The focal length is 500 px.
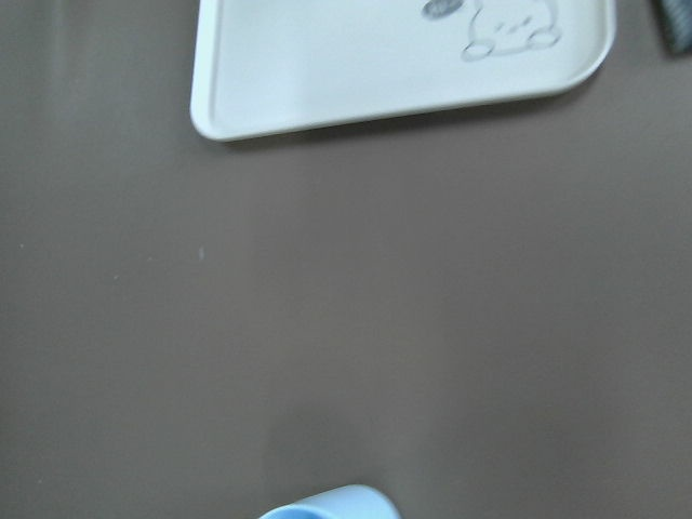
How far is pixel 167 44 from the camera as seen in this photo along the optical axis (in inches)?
17.46

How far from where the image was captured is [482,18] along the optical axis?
33.8 cm

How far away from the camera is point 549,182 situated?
308mm

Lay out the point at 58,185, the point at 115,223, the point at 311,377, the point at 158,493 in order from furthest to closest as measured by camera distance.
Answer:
the point at 58,185, the point at 115,223, the point at 158,493, the point at 311,377

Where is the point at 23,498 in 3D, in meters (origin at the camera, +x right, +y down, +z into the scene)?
(-0.274, 0.204, 0.420)

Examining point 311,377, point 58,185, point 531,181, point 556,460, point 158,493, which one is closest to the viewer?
point 556,460

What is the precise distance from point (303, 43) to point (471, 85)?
0.459ft

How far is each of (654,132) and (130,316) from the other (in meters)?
0.395

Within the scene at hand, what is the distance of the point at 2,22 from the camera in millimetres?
538

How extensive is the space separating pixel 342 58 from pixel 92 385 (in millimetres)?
330

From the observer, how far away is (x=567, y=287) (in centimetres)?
29.5

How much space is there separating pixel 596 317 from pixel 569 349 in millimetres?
24

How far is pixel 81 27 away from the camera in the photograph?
0.489m

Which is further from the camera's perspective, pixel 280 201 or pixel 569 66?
pixel 280 201

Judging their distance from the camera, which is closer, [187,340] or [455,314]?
[455,314]

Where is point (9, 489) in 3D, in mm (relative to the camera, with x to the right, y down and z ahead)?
(-291, 199, 428)

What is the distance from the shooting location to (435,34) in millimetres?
349

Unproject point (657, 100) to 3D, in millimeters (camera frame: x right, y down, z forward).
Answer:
(183, -93, 293)

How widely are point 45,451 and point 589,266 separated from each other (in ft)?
1.457

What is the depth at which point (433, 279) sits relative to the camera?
0.324 metres

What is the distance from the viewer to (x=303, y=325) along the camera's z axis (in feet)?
1.155

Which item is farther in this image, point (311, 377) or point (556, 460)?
point (311, 377)

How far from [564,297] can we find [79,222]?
0.402 meters
